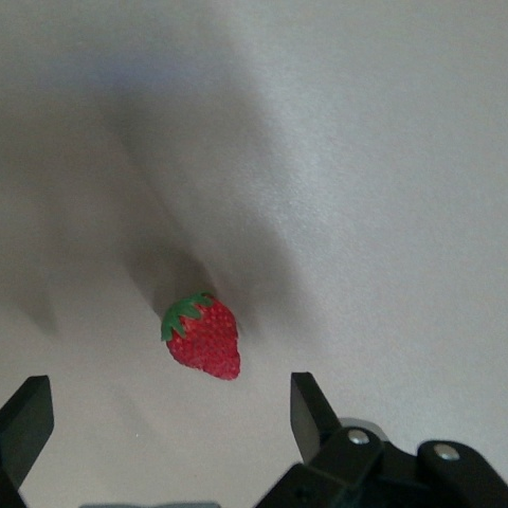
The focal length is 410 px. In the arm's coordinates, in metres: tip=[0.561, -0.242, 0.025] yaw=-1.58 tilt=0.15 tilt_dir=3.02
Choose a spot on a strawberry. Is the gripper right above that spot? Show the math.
Strawberry: pixel (198, 325)
Going straight down, the gripper lands at: (176, 369)
Error right in the picture ≈ 0.011 m
Error up in the picture ≈ 0.031 m
Picture right, in the arm's axes = (cos(yaw), sin(yaw)) = (cos(-1.58), sin(-1.58)) = (-0.009, -1.000)
Picture up, in the arm's axes = (-sin(yaw), cos(yaw)) = (1.000, -0.009)
Move = error right × picture right + error up × picture up = 0.011 × (-0.009, -1.000) + 0.031 × (1.000, -0.009) = (0.031, -0.011) m
Goal = tip + move = (0.561, -0.242) + (0.031, -0.011) = (0.592, -0.253) m
Length of the move = √(0.031² + (-0.011)²) = 0.033 m
Lined up (within 0.02 m)? 0.033 ≥ 0.02, so no
